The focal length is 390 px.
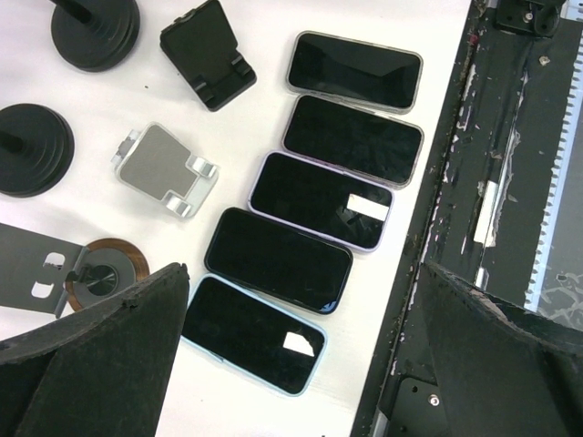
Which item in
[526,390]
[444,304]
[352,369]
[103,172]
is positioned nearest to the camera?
[526,390]

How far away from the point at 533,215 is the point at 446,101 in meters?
0.16

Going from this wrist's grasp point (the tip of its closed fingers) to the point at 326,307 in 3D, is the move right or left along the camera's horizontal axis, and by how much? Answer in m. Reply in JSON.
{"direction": "right", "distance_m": 0.033}

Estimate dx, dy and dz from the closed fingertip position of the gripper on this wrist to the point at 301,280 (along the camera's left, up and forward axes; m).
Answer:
(-0.006, -0.047, 0.265)

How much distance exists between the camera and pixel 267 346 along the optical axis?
0.41 metres

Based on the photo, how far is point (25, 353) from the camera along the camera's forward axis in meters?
0.07

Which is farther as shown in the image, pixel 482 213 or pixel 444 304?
pixel 482 213

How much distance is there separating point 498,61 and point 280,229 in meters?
0.32

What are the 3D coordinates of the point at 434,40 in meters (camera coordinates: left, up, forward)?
(-0.169, 0.211, 0.458)

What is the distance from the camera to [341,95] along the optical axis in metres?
0.45

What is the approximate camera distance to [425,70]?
453 millimetres

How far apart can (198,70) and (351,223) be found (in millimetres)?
233

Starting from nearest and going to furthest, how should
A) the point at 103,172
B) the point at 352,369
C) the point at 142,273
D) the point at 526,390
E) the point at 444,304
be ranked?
the point at 526,390, the point at 444,304, the point at 352,369, the point at 142,273, the point at 103,172

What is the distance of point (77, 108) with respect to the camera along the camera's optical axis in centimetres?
48.1

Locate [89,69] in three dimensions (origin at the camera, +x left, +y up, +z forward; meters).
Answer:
(0.241, 0.178, 0.477)

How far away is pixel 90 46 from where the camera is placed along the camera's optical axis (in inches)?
18.59

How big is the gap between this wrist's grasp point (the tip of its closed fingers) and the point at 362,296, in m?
0.28

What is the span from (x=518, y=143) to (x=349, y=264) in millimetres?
233

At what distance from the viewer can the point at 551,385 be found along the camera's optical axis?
0.07 meters

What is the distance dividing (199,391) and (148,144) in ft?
0.84

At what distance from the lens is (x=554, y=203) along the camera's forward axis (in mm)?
412

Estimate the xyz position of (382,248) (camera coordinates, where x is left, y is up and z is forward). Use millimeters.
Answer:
(-98, -33, 423)

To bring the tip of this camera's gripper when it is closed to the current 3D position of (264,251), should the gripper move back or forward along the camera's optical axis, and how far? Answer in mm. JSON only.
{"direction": "forward", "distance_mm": 274}

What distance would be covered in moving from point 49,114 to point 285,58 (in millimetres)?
285

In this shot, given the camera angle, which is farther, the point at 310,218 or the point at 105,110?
the point at 105,110

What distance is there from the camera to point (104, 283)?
42.8 centimetres
